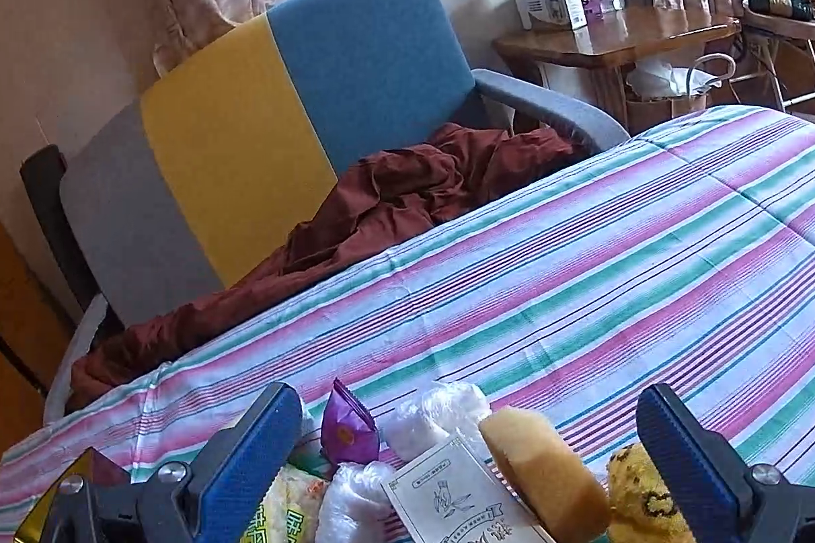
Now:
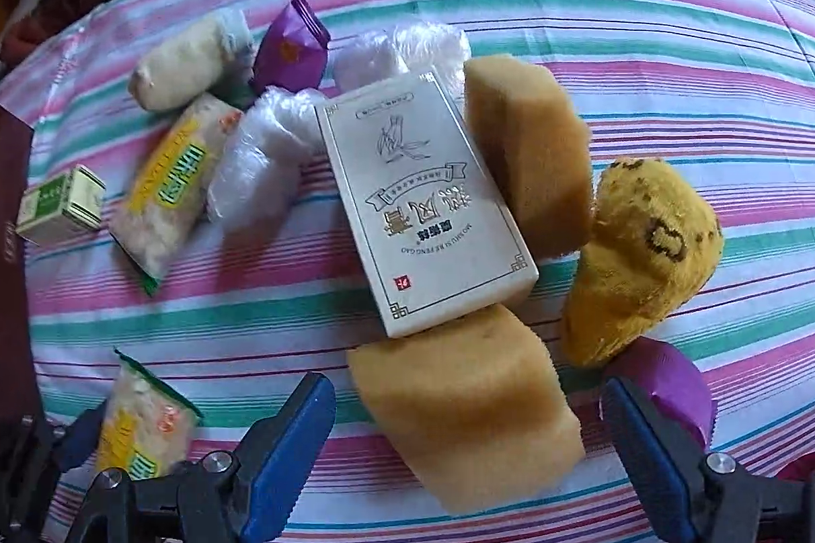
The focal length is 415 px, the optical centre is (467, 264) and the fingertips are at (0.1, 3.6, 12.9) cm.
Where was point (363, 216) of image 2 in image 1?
out of view
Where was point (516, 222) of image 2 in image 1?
[549, 533]
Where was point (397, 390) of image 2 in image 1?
out of view
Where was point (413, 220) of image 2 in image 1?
out of view
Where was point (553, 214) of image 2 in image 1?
[573, 516]
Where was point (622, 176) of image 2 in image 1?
[618, 468]
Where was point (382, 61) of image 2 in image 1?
[420, 429]
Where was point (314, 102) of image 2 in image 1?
[379, 476]
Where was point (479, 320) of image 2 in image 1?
out of view
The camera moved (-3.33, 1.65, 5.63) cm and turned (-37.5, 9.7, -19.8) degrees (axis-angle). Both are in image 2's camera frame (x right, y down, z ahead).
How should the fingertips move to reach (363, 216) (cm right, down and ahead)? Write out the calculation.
Same point in image 1: out of view, so can't triangulate
Estimated depth ~ 13.6 cm
Right of the camera = (x - centre x) * depth / focal length = (363 - 467) * 13.6 / 415 = -3.4 cm
Down from the camera = (y - centre y) * depth / focal length = (216 - 264) * 13.6 / 415 = -1.6 cm
From the fingertips = (right, down, depth) - fingertips = (-3.4, -1.6, 13.6) - (0.1, 3.6, 12.9) = (-3.5, -5.2, 0.7) cm
Between the fingers? no
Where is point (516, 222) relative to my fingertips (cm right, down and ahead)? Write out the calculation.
Same point in image 1: (549, 533)
Lens distortion: large, but it has little effect on this depth
With the camera's turn undone = (549, 533) rotated by (37.5, -9.7, 19.8) degrees = (433, 233)
Disparity in x = 433 - 516 = -83 px
Pixels from centre = 433 - 467 = -34 px
Depth = (focal length * move right - pixels from centre * move ahead) / disparity = (415 * (-3.33) - (-34) * 5.63) / (-83) = (-1381.95 - (-191.42)) / (-83) = -1190.53 / (-83) = 14.3 cm
Right of the camera = (x - centre x) * depth / focal length = (516 - 467) * 14.3 / 415 = 1.7 cm
Down from the camera = (y - centre y) * depth / focal length = (222 - 264) * 14.3 / 415 = -1.4 cm
From the fingertips = (right, down, depth) - fingertips = (1.7, -1.4, 14.3) - (0.1, 3.6, 12.9) = (1.6, -5.0, 1.4) cm
Between the fingers? no
